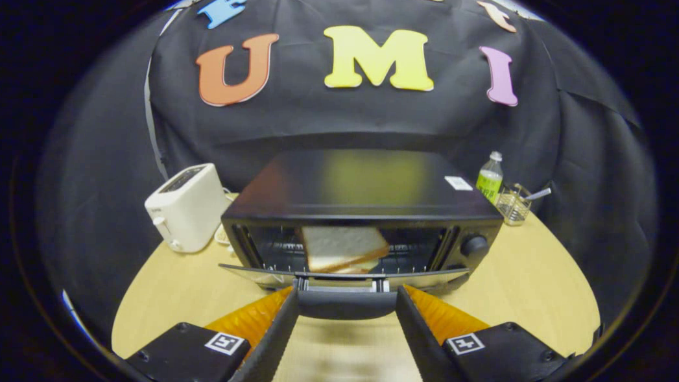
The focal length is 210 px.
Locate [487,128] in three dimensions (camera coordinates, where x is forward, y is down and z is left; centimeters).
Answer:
(62.5, -29.8, -56.4)

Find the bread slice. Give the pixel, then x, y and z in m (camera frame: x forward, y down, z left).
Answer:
(343, 247), at (0.250, 0.080, -0.004)

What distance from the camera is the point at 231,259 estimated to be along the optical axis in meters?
0.341

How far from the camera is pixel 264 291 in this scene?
0.275 metres

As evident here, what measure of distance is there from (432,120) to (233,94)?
0.698 m

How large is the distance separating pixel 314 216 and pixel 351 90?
0.583m

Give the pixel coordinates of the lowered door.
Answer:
(344, 277)

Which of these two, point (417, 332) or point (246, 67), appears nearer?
point (417, 332)

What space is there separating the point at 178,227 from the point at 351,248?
0.358 m

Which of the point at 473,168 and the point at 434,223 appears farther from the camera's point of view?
the point at 473,168

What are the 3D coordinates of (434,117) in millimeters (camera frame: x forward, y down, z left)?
(630, -301, -323)

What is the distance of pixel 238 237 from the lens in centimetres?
21.0

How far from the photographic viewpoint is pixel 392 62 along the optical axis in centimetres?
56.9

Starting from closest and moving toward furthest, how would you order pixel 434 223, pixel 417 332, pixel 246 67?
pixel 417 332 → pixel 434 223 → pixel 246 67

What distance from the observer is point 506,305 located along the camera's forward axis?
199 millimetres

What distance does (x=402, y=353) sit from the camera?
0.172m

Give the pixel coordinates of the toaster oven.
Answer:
[360, 220]

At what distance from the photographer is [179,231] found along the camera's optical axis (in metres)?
0.329

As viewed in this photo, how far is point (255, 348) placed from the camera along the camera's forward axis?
2.46 inches

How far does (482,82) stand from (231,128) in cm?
95.2
